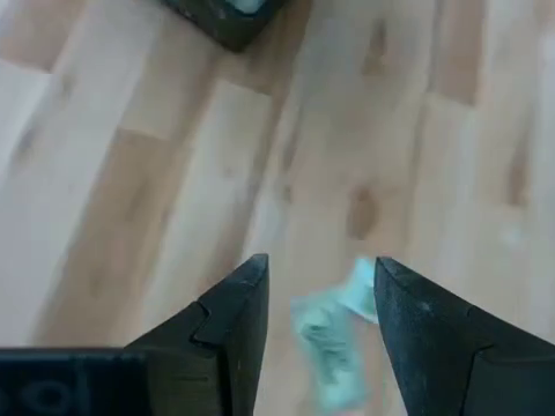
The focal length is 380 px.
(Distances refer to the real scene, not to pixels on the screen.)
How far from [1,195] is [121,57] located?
10.1 cm

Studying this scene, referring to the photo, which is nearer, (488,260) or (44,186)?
(44,186)

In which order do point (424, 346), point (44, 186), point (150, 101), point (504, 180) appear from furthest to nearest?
point (504, 180) > point (150, 101) > point (44, 186) > point (424, 346)

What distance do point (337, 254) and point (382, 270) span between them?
0.378 ft

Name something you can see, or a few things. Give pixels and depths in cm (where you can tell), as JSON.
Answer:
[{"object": "sachets", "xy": [332, 335], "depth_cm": 20.5}, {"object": "tray", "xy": [223, 14]}]

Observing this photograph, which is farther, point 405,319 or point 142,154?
point 142,154

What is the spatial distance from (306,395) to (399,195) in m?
0.130

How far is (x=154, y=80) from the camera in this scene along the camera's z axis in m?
0.225

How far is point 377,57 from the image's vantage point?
0.256 metres

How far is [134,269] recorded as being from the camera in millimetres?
198

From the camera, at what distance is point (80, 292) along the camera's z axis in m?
0.192

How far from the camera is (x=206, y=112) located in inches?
8.88

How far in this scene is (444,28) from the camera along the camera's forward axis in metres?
0.273

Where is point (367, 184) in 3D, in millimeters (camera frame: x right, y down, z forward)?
(56, -15, 233)

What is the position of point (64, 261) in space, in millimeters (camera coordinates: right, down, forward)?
(-108, 27, 194)

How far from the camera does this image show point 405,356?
8.8cm

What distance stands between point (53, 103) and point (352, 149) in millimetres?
174

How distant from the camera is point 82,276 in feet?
0.635
